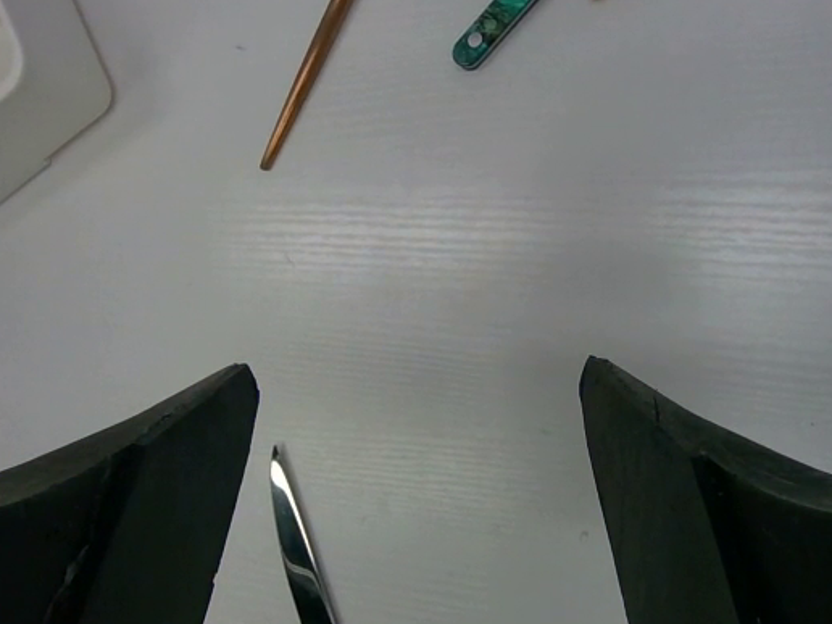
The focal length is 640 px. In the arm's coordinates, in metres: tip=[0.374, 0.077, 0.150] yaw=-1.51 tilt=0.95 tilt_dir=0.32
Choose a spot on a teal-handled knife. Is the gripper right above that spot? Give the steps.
Teal-handled knife: at (486, 36)
Where the gripper would land: (527, 345)
Error right in the image ≈ -0.011 m
Error up in the image ≈ 0.126 m
Image right, in the arm's axes = (cos(yaw), sin(yaw)) = (cos(-1.51), sin(-1.51)) = (0.061, -0.998)
Image up, in the arm's axes = (-sin(yaw), cos(yaw)) = (0.998, 0.061)
Move = error right × image right + error up × image up = -0.011 × (0.061, -0.998) + 0.126 × (0.998, 0.061) = (0.125, 0.019) m
Goal = tip + move = (0.374, 0.077) + (0.125, 0.019) = (0.499, 0.096) m
Distance to move = √(0.125² + 0.019²) = 0.126 m
Lined up (within 0.02 m)? 0.126 ≥ 0.02, so no
